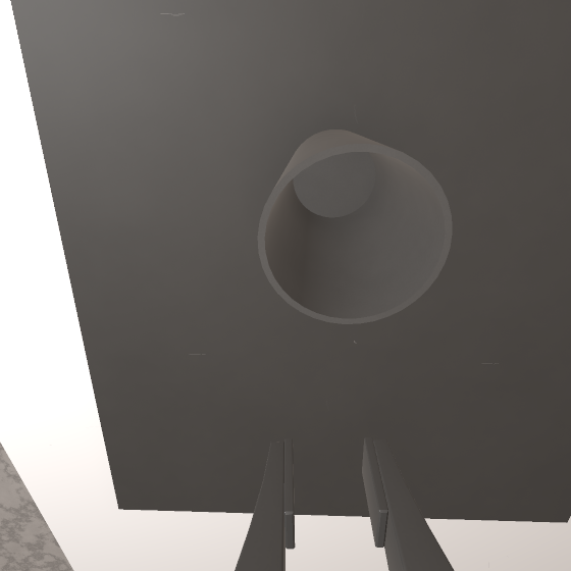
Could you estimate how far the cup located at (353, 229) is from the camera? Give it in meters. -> 0.276 m
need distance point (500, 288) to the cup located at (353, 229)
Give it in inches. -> 4.9 in
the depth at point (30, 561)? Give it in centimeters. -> 157.3 cm
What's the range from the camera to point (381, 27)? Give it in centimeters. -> 24.8 cm
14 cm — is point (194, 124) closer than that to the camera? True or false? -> False
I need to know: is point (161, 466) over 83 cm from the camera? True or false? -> False
